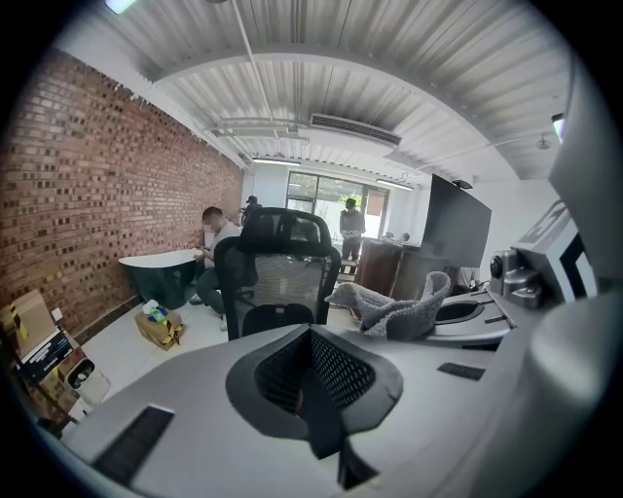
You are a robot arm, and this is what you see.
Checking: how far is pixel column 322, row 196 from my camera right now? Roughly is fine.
Approximately 14 ft.

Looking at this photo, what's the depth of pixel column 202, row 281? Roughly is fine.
Approximately 4 ft.

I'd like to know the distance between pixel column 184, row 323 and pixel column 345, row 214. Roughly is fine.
Approximately 9 ft.

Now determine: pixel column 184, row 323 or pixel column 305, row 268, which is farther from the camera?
Pixel column 184, row 323.

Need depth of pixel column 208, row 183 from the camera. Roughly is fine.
Approximately 8 ft.

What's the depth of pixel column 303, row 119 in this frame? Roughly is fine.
Approximately 6 ft.

